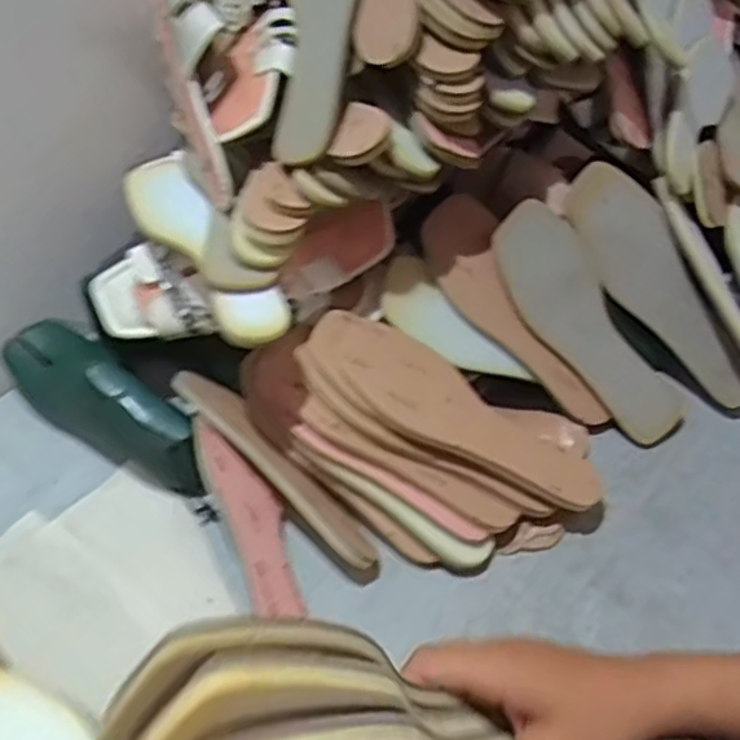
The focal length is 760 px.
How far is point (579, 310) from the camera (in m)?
0.68
